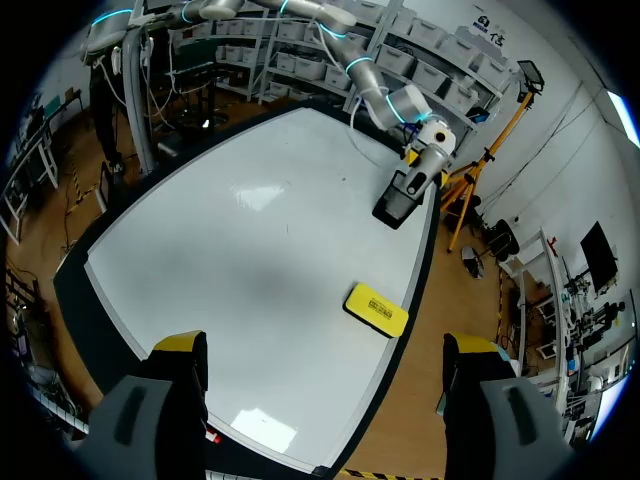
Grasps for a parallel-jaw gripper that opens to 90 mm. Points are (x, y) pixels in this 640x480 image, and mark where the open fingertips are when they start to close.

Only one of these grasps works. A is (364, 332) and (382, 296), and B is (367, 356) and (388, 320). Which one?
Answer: A

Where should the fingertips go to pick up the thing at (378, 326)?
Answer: [[361, 334], [383, 294]]

